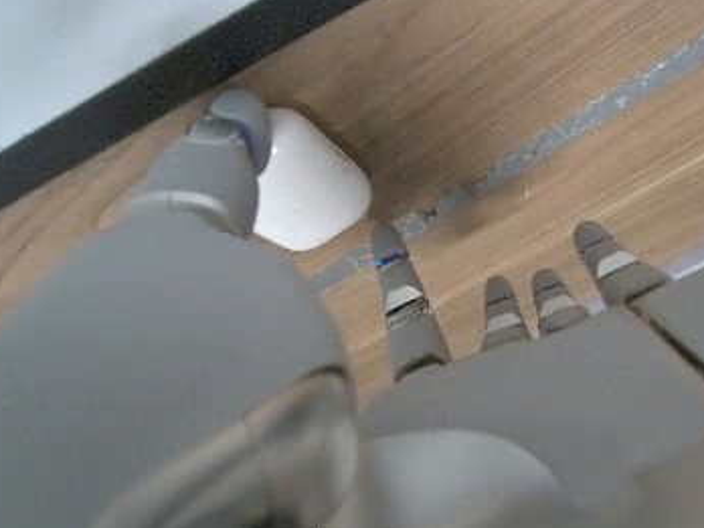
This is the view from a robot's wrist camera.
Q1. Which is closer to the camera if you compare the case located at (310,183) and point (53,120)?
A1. point (53,120)

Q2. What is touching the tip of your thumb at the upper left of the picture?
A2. It is a small, smooth object with rounded corners, possibly an earbud case.

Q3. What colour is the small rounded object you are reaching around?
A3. It is white.

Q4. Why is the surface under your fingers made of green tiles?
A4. It isn't green tile; the surface looks like brown wood grain with a grey strip across it.

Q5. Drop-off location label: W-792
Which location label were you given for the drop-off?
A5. W-792

